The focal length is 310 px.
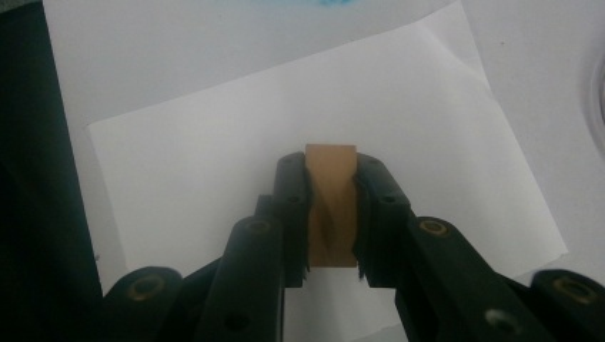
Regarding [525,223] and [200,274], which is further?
[525,223]

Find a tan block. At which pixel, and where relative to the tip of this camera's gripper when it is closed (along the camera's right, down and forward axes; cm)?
(330,204), offset (-0.1, 0.3, -2.2)

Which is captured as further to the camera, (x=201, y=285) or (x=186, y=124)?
(x=186, y=124)

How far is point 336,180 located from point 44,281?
107 millimetres

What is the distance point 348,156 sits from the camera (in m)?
0.092

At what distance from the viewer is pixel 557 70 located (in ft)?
0.409

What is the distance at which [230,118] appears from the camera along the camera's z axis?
115 mm

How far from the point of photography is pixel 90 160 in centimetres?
11.1

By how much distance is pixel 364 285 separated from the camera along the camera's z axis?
108mm

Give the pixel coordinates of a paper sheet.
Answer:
(214, 164)

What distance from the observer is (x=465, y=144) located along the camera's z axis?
0.118 m

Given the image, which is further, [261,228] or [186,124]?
[186,124]

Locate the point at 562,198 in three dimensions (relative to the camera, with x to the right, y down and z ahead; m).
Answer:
(0.099, 0.011, 0.117)

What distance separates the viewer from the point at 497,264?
0.111 meters

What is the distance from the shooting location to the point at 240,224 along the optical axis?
73 millimetres

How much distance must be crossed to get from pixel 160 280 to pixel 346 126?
0.266ft

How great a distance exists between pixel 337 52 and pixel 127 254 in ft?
0.350

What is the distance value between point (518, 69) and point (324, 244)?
0.353 feet

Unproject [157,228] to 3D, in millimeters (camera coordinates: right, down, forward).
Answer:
(-51, 20, 108)
